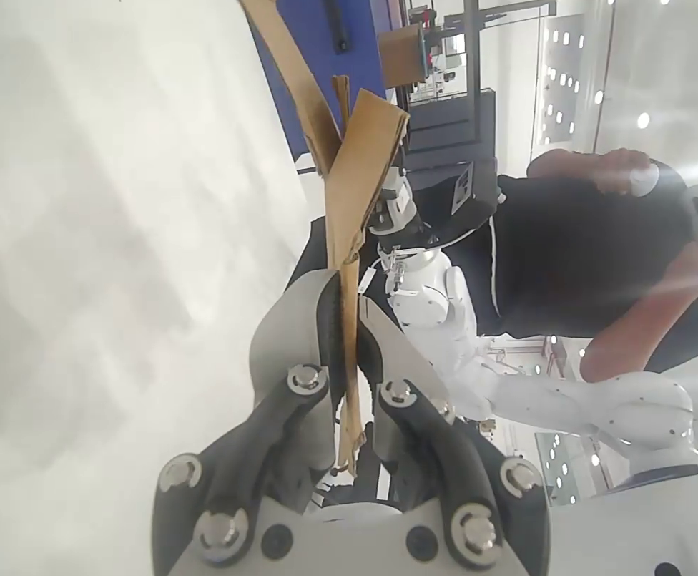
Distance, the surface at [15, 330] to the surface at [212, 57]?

Approx. 342 mm.

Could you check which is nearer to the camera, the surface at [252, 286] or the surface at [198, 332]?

The surface at [198, 332].

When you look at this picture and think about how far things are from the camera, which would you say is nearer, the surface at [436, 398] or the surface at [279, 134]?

The surface at [436, 398].

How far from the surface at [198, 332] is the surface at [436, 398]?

Approx. 279 mm.

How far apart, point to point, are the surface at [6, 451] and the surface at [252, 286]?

Approx. 272 mm.

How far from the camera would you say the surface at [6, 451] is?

Approx. 165 mm.

